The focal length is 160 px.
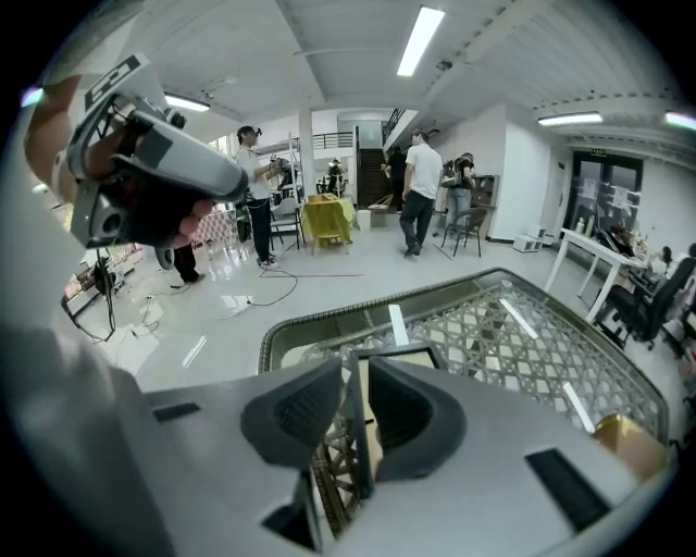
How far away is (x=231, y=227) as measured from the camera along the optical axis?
2080mm

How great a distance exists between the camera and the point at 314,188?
3.266 meters

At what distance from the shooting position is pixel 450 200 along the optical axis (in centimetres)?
241.0

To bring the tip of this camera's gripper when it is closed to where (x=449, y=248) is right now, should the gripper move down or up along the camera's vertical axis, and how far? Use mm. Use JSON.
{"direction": "up", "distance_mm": 499}

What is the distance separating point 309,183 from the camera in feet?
10.485

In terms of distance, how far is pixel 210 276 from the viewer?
5.937 ft

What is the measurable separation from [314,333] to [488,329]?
29.9cm

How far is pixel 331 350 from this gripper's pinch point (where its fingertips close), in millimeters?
127

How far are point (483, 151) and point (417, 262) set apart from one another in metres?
3.092

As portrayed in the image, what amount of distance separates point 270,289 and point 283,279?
0.216 metres

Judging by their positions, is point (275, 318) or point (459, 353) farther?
point (275, 318)

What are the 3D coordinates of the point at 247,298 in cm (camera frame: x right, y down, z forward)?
(-101.2, 20.4, 140.0)

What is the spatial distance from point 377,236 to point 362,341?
9.204 feet

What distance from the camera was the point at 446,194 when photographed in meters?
3.822

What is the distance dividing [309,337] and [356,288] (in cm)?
125.2

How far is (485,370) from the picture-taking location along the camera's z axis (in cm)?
16.9

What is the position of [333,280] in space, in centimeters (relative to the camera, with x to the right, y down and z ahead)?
(-20.6, 3.0, 164.5)

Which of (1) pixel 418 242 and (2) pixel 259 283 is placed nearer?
(2) pixel 259 283

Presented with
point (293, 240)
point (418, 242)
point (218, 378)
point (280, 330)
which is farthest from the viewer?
point (293, 240)

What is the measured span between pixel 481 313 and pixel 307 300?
1.288 meters

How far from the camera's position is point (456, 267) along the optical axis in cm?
181.6

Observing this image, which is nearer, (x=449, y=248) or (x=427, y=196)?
(x=427, y=196)

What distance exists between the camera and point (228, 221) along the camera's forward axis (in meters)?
2.016

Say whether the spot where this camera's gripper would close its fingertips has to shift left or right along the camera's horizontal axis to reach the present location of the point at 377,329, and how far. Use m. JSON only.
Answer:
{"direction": "right", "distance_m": 0.045}

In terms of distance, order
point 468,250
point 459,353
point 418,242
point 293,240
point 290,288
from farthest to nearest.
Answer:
1. point 293,240
2. point 468,250
3. point 418,242
4. point 290,288
5. point 459,353

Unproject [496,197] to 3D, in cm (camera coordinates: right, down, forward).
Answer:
(269.2, -150.8, 234.1)

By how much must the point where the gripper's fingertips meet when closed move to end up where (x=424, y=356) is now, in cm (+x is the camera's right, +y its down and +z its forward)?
(9.8, 4.9, 8.4)
